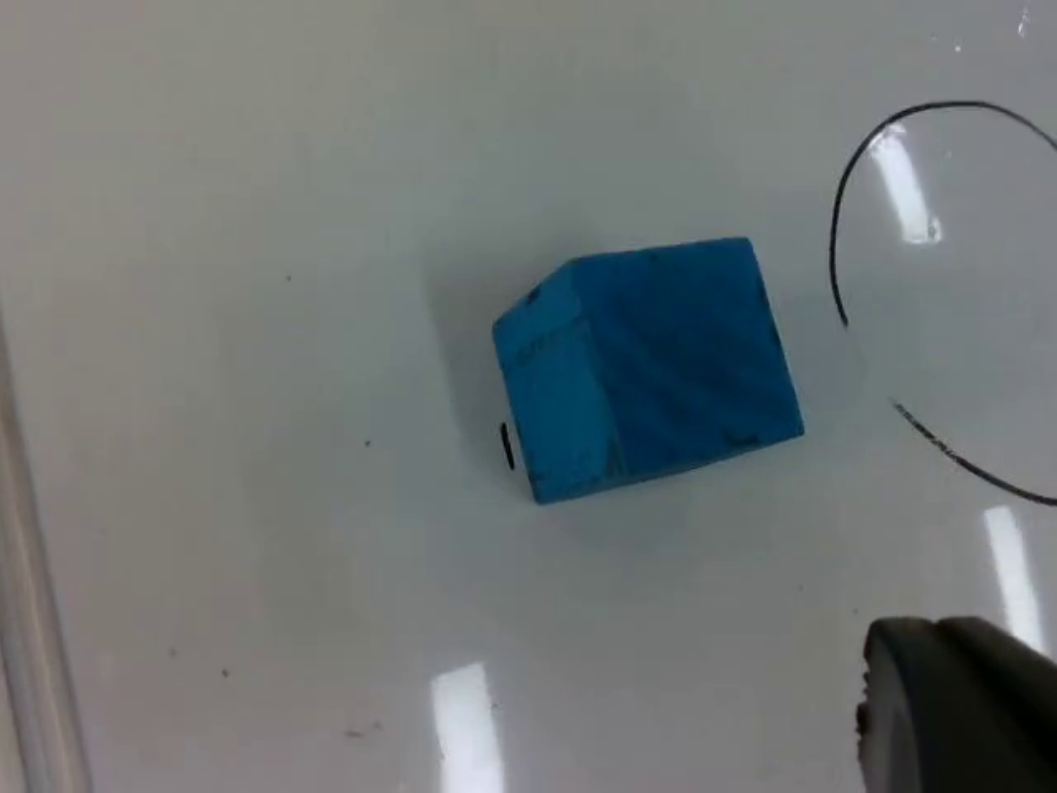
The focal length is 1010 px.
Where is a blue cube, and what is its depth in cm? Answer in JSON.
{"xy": [648, 367], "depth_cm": 22.3}
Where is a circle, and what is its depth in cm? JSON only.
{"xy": [925, 298], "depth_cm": 33.0}
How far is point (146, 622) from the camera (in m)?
0.220
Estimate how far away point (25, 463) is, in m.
0.219
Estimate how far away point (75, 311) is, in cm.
23.0
